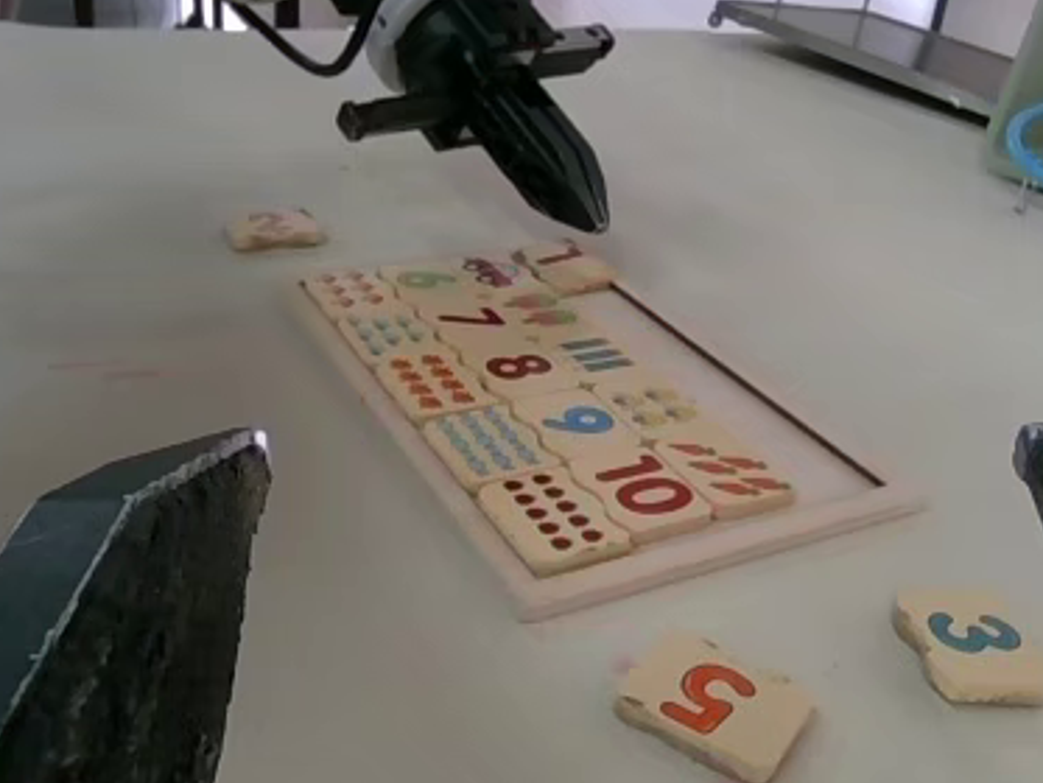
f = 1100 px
Input: Not the length, the width: how wide is the number tile at (736, 714)?
Output: 35 millimeters.
Input: Find the depth of the puzzle board.
Output: 282 millimeters.
